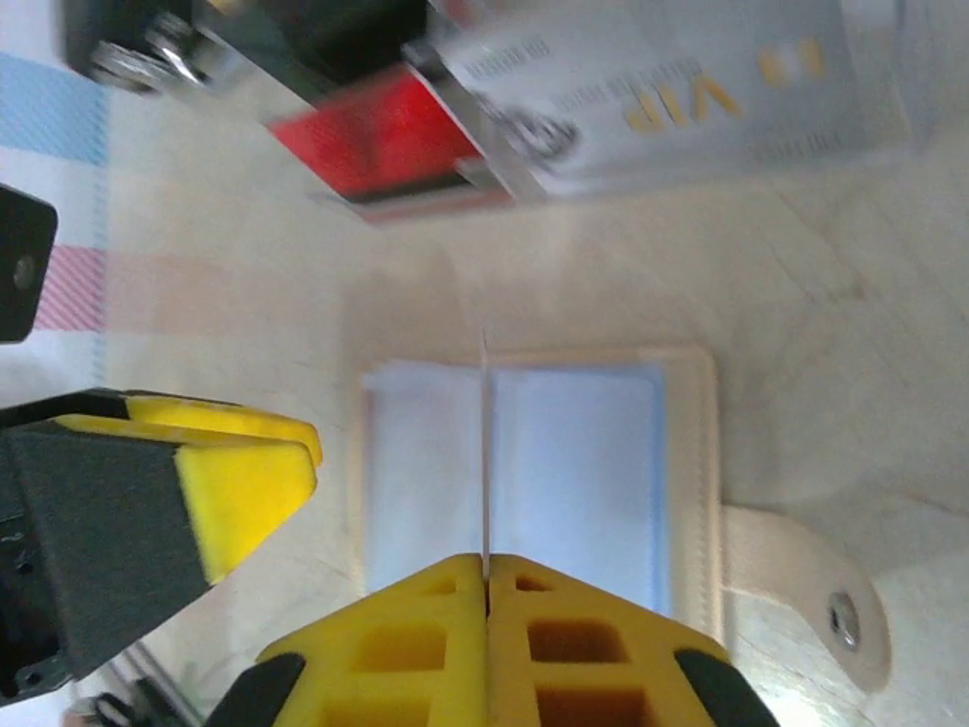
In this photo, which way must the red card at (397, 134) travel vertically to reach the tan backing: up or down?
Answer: down
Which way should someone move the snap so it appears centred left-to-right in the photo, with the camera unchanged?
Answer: left
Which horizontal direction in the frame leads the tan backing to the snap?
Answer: right
